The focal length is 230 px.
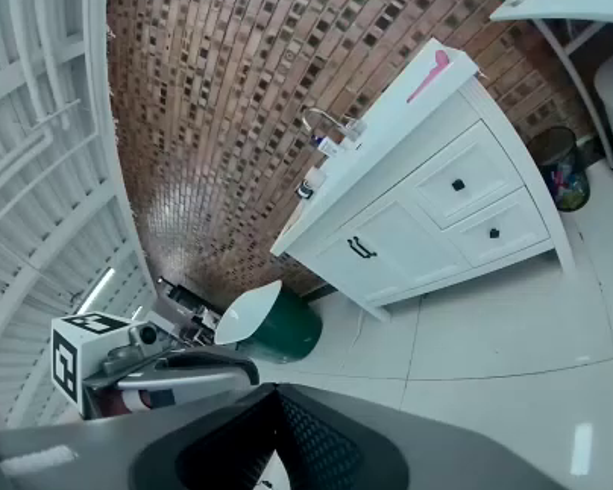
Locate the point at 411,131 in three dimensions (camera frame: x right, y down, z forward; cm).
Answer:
(28.7, -31.0, 57.7)

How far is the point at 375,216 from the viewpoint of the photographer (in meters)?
0.837

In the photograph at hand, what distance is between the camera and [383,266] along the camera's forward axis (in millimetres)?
997

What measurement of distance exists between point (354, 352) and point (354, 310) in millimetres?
364

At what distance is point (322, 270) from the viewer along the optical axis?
1.206 m

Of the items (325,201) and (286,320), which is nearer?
(325,201)

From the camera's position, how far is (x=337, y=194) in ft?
2.672

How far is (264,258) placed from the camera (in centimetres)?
228.2

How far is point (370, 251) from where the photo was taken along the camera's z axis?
96.5cm

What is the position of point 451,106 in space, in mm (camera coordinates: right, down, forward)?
(361, -346, 490)

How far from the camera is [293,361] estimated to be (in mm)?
1898

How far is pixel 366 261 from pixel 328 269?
22.5cm

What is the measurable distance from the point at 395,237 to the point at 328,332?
117.1 centimetres

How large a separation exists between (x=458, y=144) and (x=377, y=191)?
0.292m

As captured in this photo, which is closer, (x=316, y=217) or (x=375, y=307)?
(x=316, y=217)

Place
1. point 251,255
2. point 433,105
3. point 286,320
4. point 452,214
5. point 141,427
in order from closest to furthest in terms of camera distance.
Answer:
point 141,427
point 433,105
point 452,214
point 286,320
point 251,255

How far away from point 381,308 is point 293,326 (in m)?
0.797

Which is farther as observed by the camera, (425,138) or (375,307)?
(375,307)

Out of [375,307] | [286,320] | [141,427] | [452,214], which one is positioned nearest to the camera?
[141,427]

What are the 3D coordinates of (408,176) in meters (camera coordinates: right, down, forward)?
(0.316, -0.213, 0.681)

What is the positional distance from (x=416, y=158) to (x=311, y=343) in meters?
1.617

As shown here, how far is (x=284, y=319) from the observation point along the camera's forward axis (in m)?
1.737

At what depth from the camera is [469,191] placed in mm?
619
